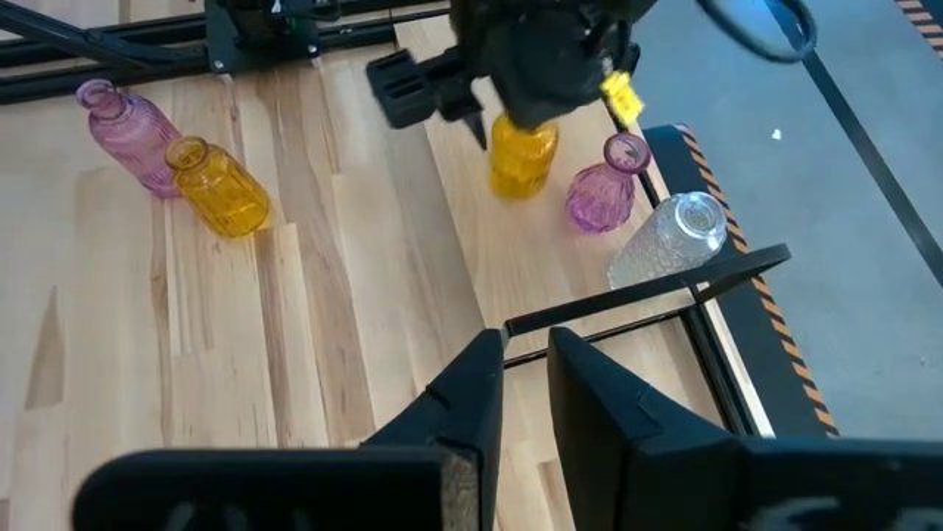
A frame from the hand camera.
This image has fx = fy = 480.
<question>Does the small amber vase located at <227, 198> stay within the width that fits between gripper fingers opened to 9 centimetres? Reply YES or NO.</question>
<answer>YES</answer>
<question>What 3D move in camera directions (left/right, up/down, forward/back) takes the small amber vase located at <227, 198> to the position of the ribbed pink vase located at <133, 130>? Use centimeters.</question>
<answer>7.6 centimetres to the left, 5.9 centimetres up, 2.0 centimetres back</answer>
